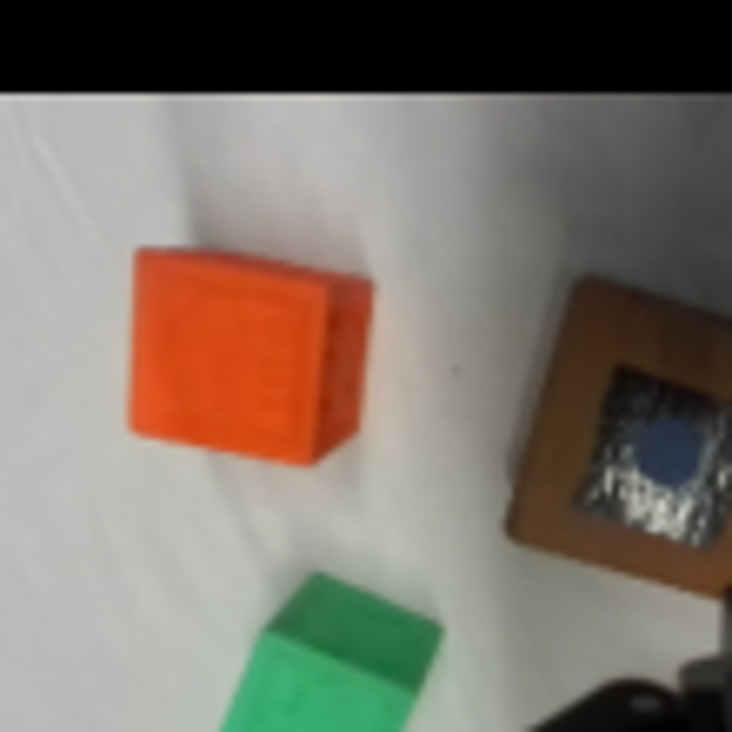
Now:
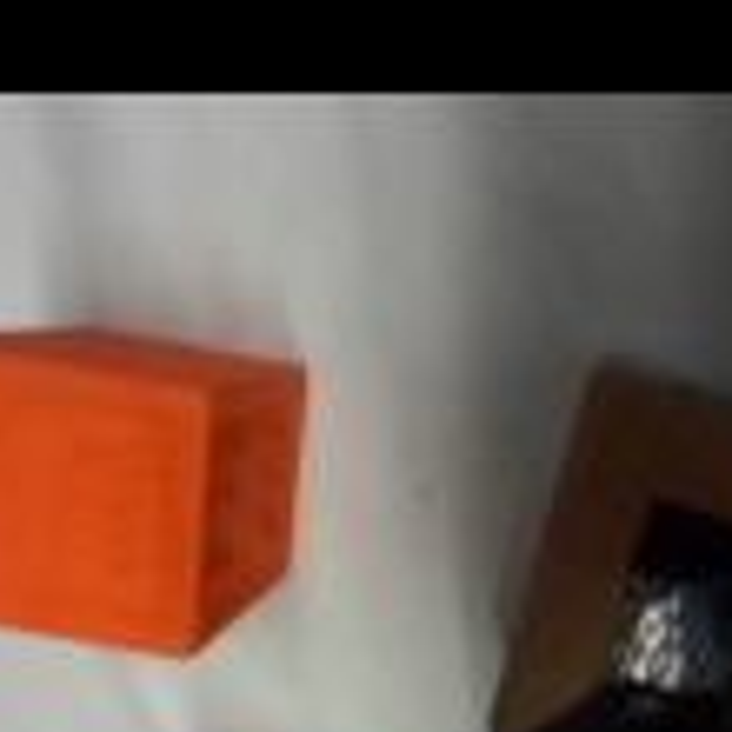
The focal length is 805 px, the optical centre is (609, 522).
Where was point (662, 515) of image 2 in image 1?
[621, 375]
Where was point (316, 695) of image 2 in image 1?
[377, 521]
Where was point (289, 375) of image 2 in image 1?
[363, 286]
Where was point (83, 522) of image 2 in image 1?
[242, 373]
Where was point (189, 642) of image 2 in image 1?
[309, 455]
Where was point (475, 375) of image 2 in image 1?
[493, 286]
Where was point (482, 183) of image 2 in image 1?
[498, 147]
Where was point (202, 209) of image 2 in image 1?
[301, 165]
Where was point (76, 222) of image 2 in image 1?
[211, 173]
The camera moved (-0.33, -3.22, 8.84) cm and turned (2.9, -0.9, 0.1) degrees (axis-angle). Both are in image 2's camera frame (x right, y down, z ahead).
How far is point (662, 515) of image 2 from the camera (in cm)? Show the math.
In image 1: (621, 375)
Lens distortion: small
With the camera's turn undone = (621, 375) rotated by (-2.9, 0.9, -0.1) degrees = (633, 417)
Disparity in y = 417 - 515 = -98 px
Pixels from centre = 417 - 522 = -105 px
Depth = (focal length * move down - pixels from centre * move ahead) / disparity = (805 * (-3.22) - (-105) * 8.84) / (-98) = (-2592.1 - (-928.2)) / (-98) = -1663.9 / (-98) = 17.0 cm
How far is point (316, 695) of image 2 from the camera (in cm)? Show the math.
In image 1: (377, 521)
Lens distortion: small
With the camera's turn undone = (377, 521) rotated by (-2.9, 0.9, -0.1) degrees = (390, 562)
Disparity in y = 562 - 695 = -133 px
Pixels from centre = 562 - 522 = 40 px
Depth = (focal length * move down - pixels from centre * move ahead) / disparity = (805 * (-3.22) - 40 * 8.84) / (-133) = (-2592.1 - 353.6) / (-133) = -2945.7 / (-133) = 22.1 cm
